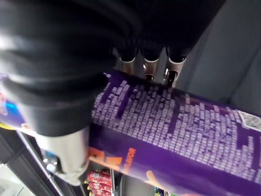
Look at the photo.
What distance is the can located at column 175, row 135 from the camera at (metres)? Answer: The z-distance from the camera to the can located at column 175, row 135 is 0.09 metres.
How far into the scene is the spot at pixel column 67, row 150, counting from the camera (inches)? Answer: Looking through the camera, the spot at pixel column 67, row 150 is about 3 inches away.
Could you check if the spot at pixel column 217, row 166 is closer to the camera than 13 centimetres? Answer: yes
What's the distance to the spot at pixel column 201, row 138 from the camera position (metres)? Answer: Seen from the camera, the spot at pixel column 201, row 138 lies at a depth of 0.09 metres.
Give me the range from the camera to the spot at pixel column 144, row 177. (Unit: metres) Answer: In camera coordinates, the spot at pixel column 144, row 177 has a depth of 0.08 metres.
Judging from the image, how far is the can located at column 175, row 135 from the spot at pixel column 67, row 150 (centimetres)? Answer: The distance from the can located at column 175, row 135 to the spot at pixel column 67, row 150 is 7 centimetres.
